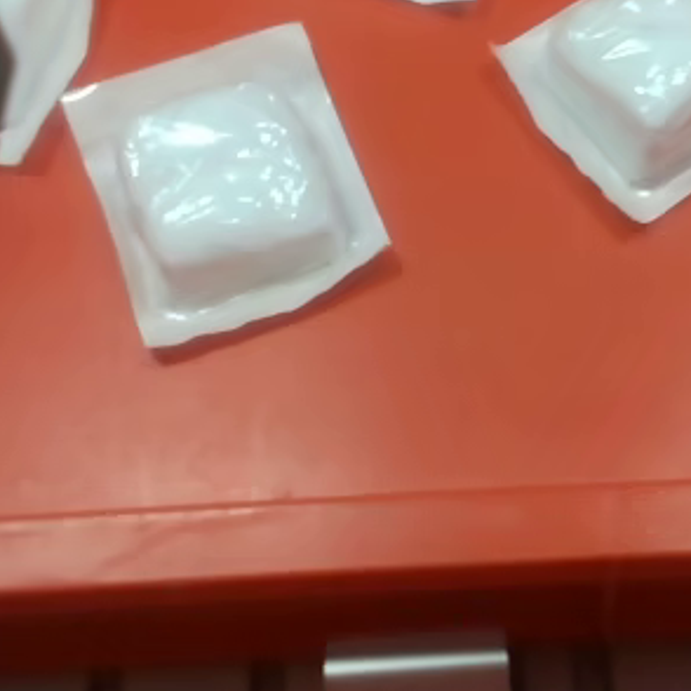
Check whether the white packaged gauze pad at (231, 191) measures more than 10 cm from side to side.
No
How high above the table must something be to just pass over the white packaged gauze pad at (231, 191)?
3.3 cm
